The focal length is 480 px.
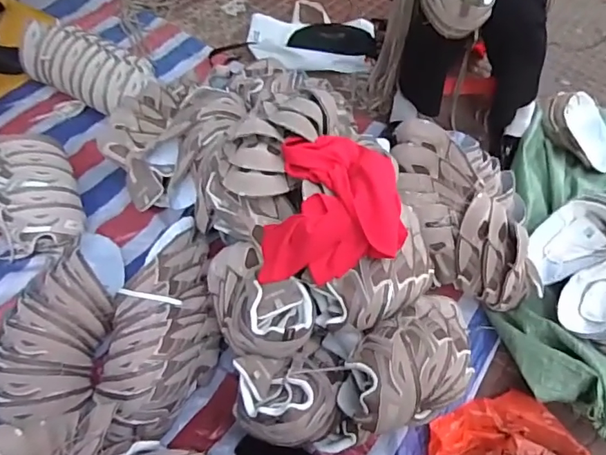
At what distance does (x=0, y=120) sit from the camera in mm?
1365

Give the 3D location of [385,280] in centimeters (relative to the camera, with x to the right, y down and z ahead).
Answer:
(13.3, 8.6, 75.5)

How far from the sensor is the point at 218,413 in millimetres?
900

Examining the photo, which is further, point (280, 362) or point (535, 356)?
point (535, 356)

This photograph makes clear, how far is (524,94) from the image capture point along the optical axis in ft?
3.592

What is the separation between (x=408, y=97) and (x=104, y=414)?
3.157 feet

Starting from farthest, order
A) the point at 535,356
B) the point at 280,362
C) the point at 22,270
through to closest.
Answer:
the point at 22,270
the point at 535,356
the point at 280,362

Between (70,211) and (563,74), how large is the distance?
58.34 inches

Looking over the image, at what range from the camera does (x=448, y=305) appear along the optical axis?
83.8 cm

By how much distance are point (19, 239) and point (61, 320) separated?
28.9cm

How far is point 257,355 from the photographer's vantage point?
0.755 metres

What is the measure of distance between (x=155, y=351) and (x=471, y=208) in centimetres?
62.4

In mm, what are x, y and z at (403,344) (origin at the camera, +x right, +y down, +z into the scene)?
(146, 168, 673)

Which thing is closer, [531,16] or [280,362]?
[280,362]

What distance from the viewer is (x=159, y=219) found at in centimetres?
118.6

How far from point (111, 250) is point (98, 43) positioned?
603 millimetres

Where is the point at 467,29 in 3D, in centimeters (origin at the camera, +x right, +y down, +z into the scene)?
(32.3, -38.4, 94.0)

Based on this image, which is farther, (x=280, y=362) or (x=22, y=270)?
(x=22, y=270)

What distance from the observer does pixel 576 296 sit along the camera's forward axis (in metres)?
0.961

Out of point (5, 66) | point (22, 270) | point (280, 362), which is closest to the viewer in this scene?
point (280, 362)

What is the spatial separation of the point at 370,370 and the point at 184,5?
1475 millimetres

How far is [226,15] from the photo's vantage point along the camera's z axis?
169.1 cm

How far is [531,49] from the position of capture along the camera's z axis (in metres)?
1.000
